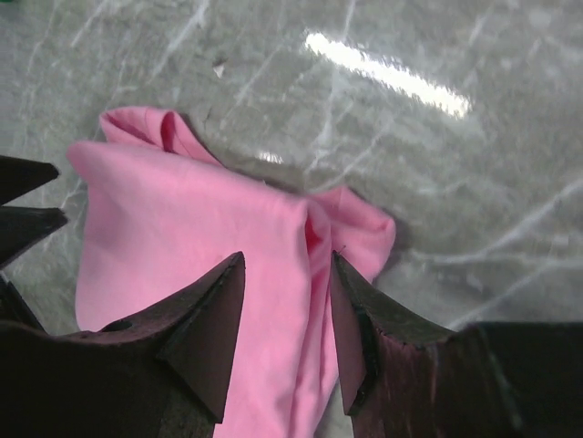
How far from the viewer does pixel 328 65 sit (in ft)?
0.648

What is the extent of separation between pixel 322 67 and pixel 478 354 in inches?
7.58

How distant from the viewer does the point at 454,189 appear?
0.172 metres

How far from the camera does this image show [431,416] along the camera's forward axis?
44mm

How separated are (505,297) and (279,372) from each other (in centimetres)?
13.6

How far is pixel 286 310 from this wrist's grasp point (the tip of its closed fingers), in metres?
0.067

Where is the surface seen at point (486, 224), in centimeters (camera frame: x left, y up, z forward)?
(-8.8, -0.4, 16.6)

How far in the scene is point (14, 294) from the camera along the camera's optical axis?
50.9 centimetres

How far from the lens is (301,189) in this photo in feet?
0.719

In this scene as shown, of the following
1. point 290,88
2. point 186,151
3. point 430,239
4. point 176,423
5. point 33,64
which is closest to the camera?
point 176,423

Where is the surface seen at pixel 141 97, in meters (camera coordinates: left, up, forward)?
(0.128, 0.098, 0.289)

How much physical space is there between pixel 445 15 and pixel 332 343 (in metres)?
0.180

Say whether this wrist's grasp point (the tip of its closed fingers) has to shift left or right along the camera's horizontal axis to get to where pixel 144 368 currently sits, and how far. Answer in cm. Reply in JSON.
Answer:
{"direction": "left", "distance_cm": 1.9}

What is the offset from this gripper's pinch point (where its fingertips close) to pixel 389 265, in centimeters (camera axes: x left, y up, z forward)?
(-5.5, -0.8, 4.6)

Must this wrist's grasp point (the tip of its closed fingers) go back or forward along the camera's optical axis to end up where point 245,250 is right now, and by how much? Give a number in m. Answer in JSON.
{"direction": "forward", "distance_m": 0.062}

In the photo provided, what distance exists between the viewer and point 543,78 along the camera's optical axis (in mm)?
147

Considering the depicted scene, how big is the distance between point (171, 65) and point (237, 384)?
23.4 cm

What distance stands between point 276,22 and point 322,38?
0.114 ft

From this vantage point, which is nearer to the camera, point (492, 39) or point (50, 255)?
point (492, 39)

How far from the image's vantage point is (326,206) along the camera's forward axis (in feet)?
0.667

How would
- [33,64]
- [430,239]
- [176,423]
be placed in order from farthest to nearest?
[33,64], [430,239], [176,423]

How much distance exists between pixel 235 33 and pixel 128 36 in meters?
0.117

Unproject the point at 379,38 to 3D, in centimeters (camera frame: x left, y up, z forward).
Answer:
(-4.1, 9.0, 18.0)

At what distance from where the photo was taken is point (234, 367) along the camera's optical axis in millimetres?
243

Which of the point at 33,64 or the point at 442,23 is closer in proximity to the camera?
the point at 442,23

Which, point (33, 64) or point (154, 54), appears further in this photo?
point (33, 64)

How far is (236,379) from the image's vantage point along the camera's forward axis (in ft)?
0.801
